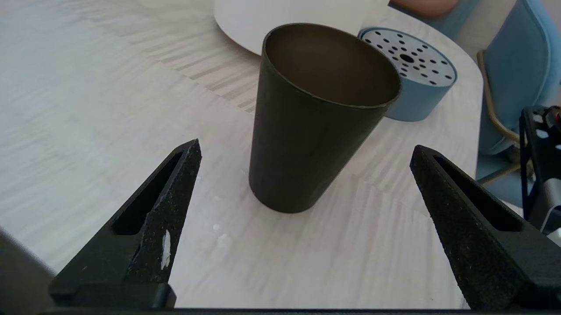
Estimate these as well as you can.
Please tell me the depth of the spot at (51, 54) as seen from the camera.
Options: 55.9 cm | 29.7 cm
-> 29.7 cm
Between the spot at (537, 216) and the spot at (319, 202), which is further from where the shot was taken?
Options: the spot at (537, 216) | the spot at (319, 202)
-> the spot at (537, 216)
how far apart the spot at (537, 216) and the spot at (241, 71)
Options: 20.7 cm | 45.7 cm | 30.7 cm | 13.9 cm
-> 45.7 cm
Which would the camera see as farther away: the spot at (320, 192) or the spot at (241, 71)?
Options: the spot at (320, 192) | the spot at (241, 71)
-> the spot at (241, 71)
Guess how far the spot at (93, 207) is from the lens.
Options: 20.4 cm | 10.3 cm
-> 20.4 cm
Estimate the camera's range to the spot at (97, 184).
Options: 11.0 cm | 21.6 cm | 42.2 cm | 82.6 cm
-> 21.6 cm
